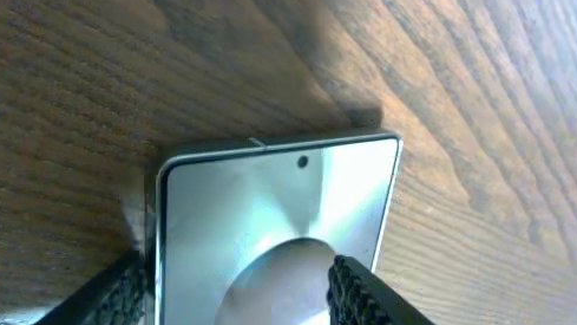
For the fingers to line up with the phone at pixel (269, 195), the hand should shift 0.4 inches to the right.
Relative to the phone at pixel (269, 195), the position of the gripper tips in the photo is lower.
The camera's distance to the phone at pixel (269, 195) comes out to 3.9 inches.
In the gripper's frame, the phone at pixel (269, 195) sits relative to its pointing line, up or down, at 0.6 inches up.
